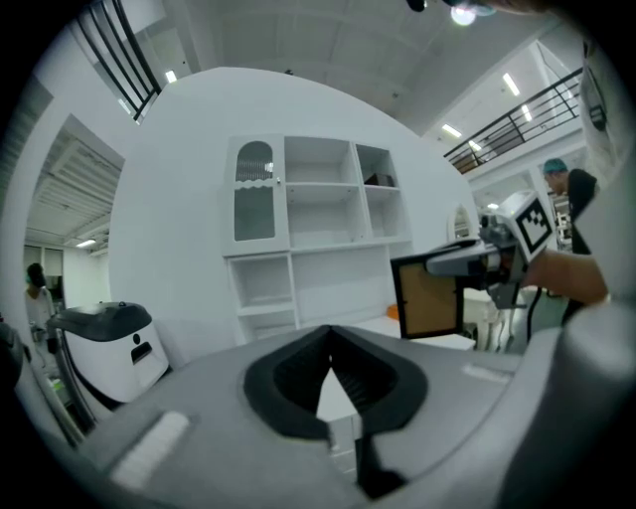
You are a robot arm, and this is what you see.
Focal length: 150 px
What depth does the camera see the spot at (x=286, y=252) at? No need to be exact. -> Estimated at 28 in.
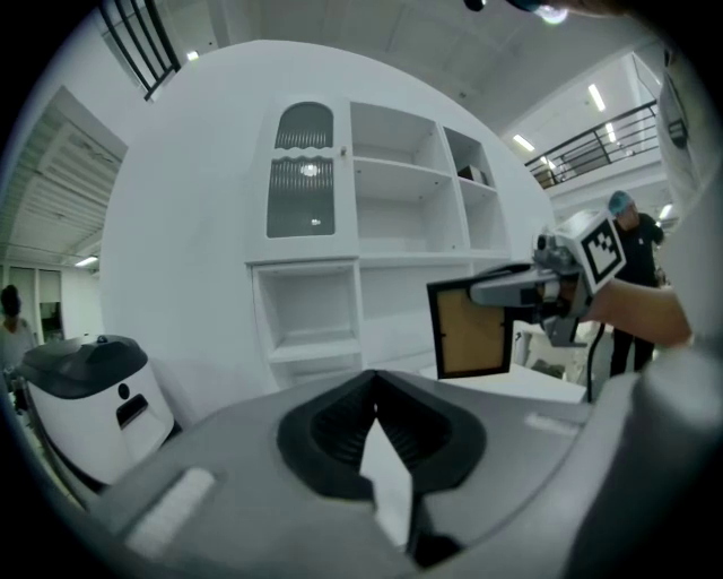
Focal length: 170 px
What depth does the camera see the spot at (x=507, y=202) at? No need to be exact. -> Estimated at 42 in.
